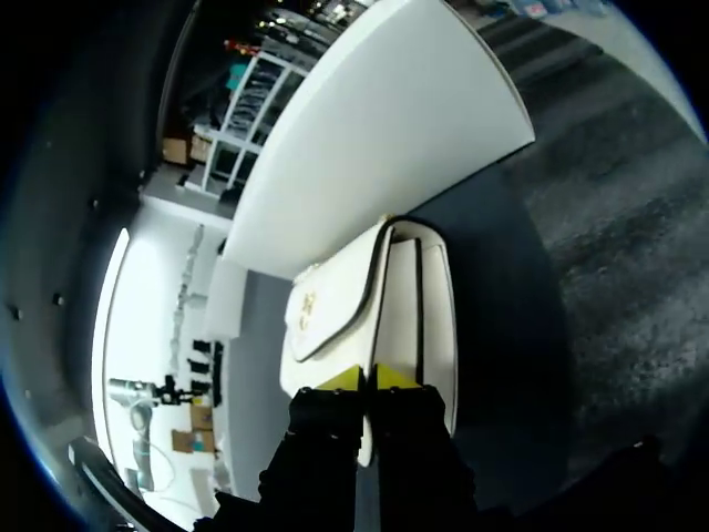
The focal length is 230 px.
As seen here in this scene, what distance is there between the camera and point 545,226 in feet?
0.40

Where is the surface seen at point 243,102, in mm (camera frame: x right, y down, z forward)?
(-1291, -1818, 1712)

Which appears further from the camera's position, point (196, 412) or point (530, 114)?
point (196, 412)

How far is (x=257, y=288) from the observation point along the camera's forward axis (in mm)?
675

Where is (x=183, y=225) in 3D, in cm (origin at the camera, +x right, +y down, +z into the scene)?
(-269.3, -74.3, 264.0)

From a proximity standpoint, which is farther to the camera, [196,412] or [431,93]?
[196,412]

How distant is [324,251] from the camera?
299mm

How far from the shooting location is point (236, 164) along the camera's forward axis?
101.46 inches

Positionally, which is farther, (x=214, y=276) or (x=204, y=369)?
(x=204, y=369)

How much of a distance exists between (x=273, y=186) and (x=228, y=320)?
0.77 meters

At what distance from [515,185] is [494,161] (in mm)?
35

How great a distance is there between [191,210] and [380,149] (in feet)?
12.44

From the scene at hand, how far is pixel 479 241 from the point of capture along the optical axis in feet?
0.53

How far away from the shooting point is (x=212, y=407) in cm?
206.5

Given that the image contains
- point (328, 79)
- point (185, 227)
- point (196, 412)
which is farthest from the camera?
point (185, 227)

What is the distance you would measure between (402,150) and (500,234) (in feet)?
0.32

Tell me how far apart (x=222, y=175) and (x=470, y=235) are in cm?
418.0

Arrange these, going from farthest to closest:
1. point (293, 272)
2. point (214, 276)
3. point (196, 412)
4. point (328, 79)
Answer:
point (196, 412) > point (214, 276) > point (293, 272) > point (328, 79)

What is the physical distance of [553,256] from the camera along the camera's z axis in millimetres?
114

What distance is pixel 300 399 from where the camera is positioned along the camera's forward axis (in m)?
0.08

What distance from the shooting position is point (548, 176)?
0.398ft

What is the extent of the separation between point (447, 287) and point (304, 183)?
0.484ft

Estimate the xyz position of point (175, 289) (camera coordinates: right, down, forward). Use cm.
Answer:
(-247.5, 18.0, 231.5)
